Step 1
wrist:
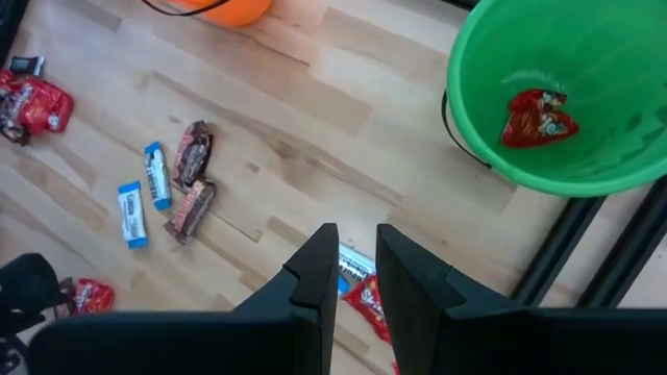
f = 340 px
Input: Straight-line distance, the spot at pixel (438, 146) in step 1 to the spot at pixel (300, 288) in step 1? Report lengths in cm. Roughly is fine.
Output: They're about 34 cm apart.
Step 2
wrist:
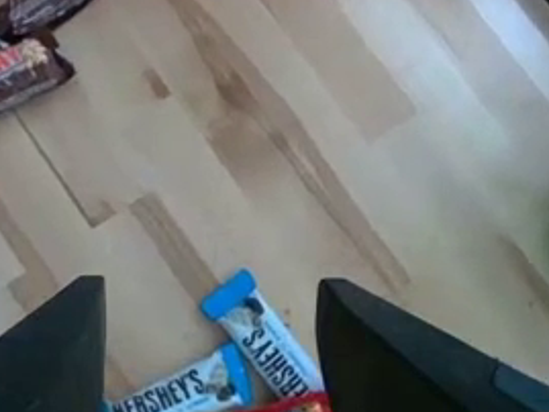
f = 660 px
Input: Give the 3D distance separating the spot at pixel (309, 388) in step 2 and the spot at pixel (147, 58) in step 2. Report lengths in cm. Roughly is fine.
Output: About 22 cm apart.
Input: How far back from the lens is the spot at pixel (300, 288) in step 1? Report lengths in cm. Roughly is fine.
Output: The depth is 7 cm.
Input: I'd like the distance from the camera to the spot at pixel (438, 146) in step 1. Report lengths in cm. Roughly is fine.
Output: About 38 cm.
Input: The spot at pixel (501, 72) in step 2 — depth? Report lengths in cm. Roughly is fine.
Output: 48 cm or so.
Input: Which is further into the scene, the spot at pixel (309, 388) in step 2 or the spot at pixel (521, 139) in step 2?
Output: Looks like the spot at pixel (521, 139) in step 2.
